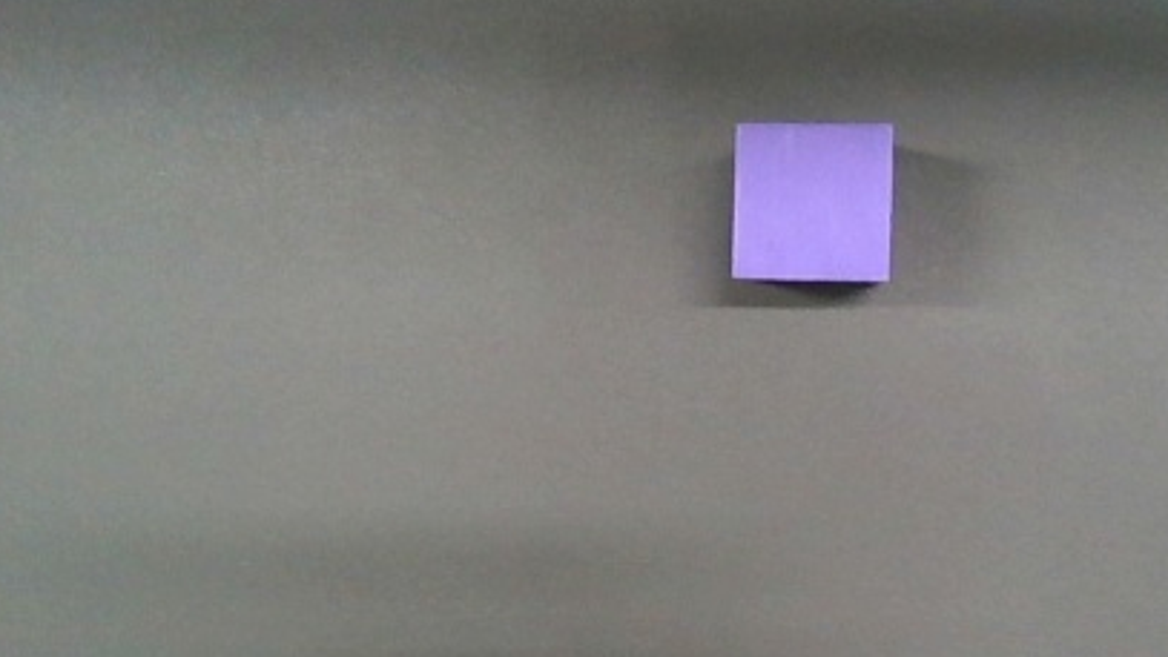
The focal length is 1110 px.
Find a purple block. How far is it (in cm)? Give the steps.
Location: (813, 182)
Opposite edges: (736, 200), (891, 204)
Size in pixels = √((891 − 736)² + (204 − 200)²) = 155 px
Actual size ≈ 6.0 cm
Distance from the camera = focal length × actual size ÷ size in pixels = 1110 × 6.0 ÷ 155 = 43.0 cm
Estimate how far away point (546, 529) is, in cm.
51.8
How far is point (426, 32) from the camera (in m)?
0.493
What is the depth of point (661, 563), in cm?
51.6
